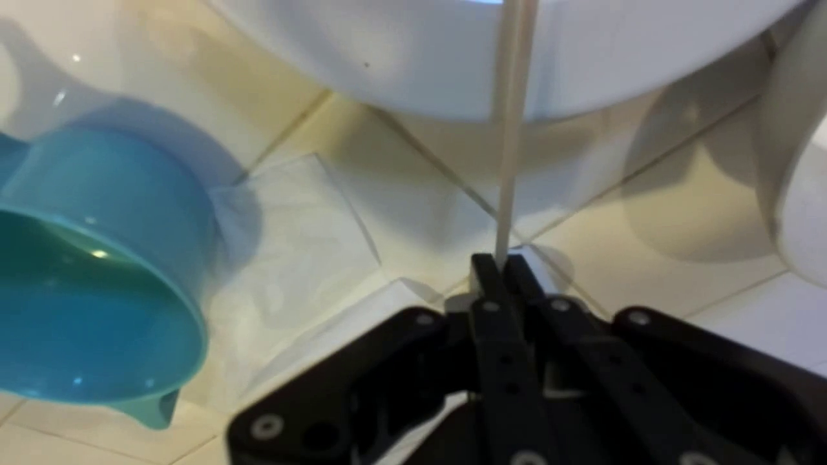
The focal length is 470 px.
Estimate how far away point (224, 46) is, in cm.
15.7
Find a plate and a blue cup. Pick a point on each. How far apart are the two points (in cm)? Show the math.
Plate: at (413, 74), depth ≈ 14.3 cm
Blue cup: at (122, 175), depth ≈ 14.9 cm
Offset in the image plane ≈ 9.6 cm
Depth offset = 14.9 − 14.3 = 0.6 cm
Straight-line distance = √(offset in the image plane² + depth offset²) = √(9.6² + 0.6²) = 9.6 cm
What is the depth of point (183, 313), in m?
0.190
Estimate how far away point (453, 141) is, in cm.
18.6
